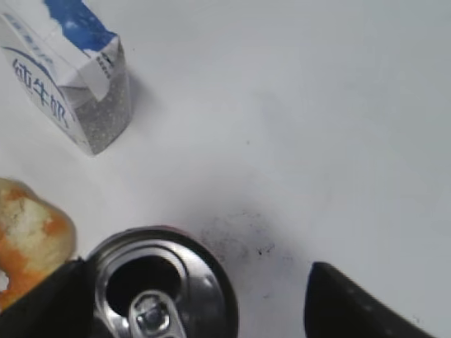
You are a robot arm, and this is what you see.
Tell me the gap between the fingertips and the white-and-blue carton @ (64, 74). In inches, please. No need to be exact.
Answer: About 5 in.
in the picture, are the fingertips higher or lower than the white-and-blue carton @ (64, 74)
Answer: Lower.
